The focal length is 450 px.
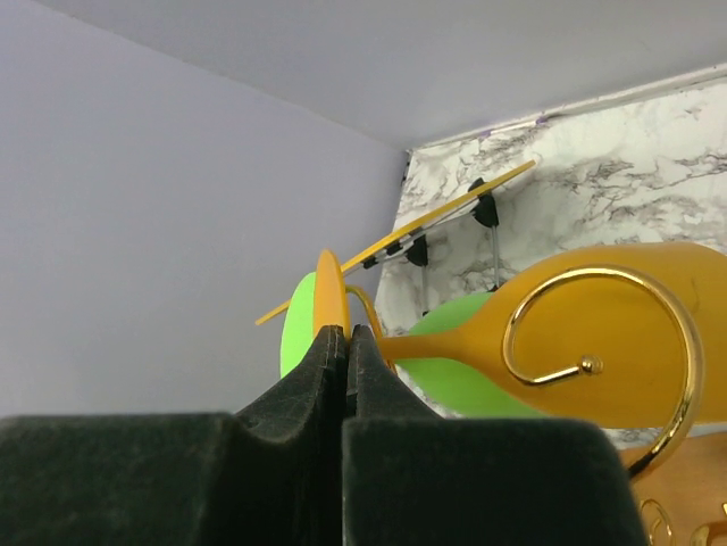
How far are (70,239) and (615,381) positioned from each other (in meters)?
0.724

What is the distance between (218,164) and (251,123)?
9.1cm

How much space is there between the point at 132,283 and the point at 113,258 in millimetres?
47

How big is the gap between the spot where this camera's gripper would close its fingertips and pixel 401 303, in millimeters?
620

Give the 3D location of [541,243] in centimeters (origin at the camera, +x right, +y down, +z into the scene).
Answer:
(21.2, -3.9, 54.0)

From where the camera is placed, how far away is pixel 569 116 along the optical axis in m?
0.548

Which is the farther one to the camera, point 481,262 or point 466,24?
point 481,262

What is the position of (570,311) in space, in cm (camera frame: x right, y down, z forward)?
(7.0, 1.2, 15.3)

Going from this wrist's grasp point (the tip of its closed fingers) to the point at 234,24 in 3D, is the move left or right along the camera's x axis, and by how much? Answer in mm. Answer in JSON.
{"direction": "left", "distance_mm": 159}

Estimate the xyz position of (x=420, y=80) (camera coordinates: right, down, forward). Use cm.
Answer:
(7.1, -26.0, 58.8)

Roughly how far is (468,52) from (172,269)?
1.765ft

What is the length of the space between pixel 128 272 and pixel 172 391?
8.20 inches

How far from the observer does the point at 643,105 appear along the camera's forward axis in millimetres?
466

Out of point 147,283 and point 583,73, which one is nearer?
point 583,73

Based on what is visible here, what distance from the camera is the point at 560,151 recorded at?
1.792 ft

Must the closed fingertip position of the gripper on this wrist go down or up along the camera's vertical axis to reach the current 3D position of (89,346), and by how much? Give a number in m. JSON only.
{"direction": "down", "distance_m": 0.087}

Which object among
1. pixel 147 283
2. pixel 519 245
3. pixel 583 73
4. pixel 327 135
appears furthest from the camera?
pixel 327 135

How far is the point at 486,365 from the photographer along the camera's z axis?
16.4 cm

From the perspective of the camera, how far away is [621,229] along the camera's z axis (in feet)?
1.496

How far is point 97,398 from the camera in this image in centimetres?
68.2

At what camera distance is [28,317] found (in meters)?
0.630

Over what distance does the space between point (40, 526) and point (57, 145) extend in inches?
29.90

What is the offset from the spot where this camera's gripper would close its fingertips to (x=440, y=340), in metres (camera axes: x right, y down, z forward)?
(0.033, 0.005, 0.019)

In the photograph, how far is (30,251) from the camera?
2.046ft

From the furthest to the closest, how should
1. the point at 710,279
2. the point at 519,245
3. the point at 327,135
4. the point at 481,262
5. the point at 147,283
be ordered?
the point at 327,135 → the point at 147,283 → the point at 481,262 → the point at 519,245 → the point at 710,279

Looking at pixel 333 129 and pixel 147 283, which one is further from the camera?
pixel 333 129

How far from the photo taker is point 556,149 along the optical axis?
552 millimetres
